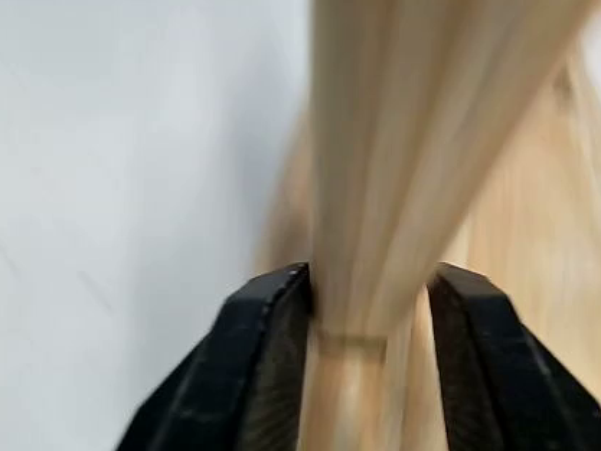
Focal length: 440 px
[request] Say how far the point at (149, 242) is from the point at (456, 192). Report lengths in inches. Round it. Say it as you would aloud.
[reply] Four inches.
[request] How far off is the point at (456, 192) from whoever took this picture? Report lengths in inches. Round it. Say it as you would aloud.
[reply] Two inches.
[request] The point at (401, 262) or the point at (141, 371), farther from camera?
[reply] The point at (141, 371).
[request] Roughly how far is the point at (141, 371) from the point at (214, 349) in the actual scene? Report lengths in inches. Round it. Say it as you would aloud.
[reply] Two inches.
